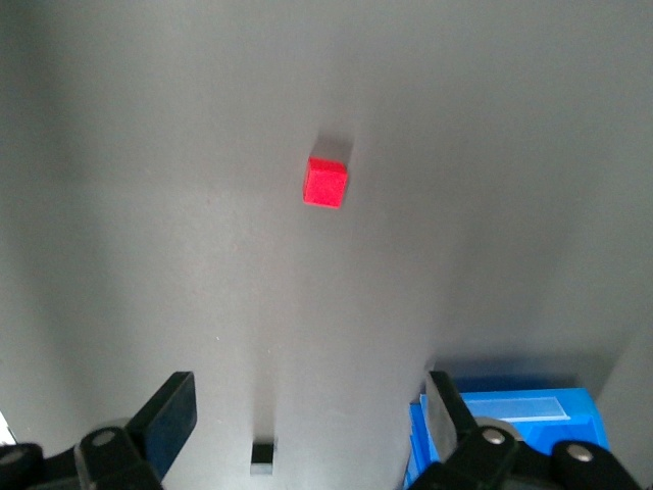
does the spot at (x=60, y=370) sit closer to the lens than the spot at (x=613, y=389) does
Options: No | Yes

Yes

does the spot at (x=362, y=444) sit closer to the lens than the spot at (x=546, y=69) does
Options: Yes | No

No

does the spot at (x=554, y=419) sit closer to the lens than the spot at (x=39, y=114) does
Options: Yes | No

No

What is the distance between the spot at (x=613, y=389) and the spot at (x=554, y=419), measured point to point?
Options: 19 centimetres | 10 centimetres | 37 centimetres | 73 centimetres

19 centimetres

